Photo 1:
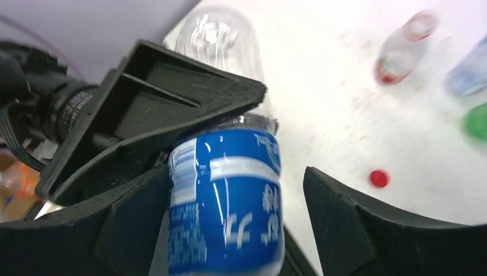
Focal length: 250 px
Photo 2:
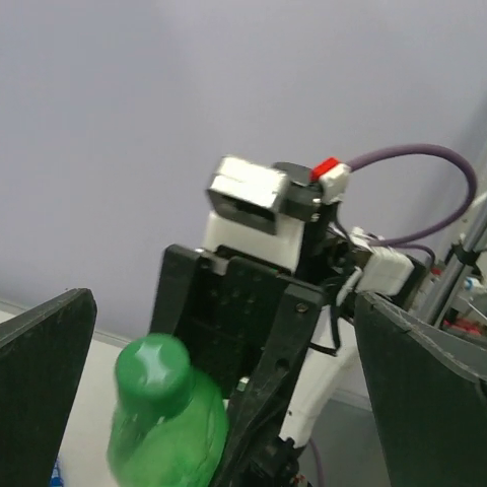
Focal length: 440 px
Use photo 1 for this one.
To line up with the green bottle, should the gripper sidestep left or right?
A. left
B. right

B. right

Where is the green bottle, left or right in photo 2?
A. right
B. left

B. left

